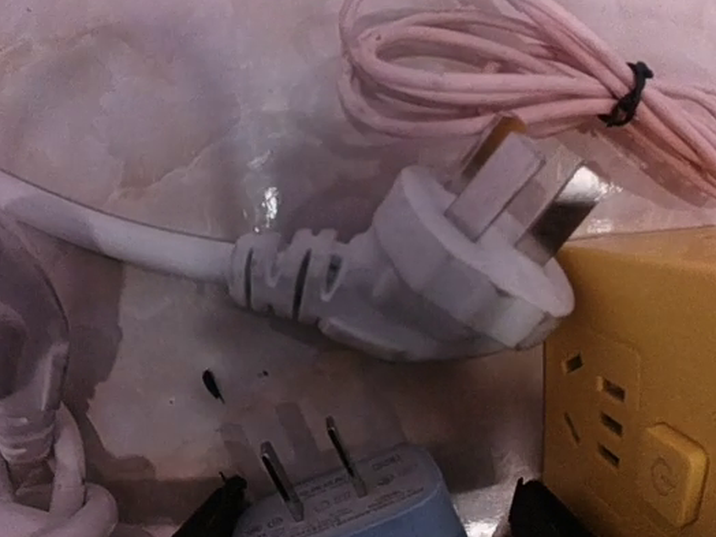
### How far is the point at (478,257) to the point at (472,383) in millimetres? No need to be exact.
42 mm

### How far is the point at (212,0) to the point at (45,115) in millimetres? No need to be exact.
43 mm

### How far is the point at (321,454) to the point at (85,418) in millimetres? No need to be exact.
53 mm

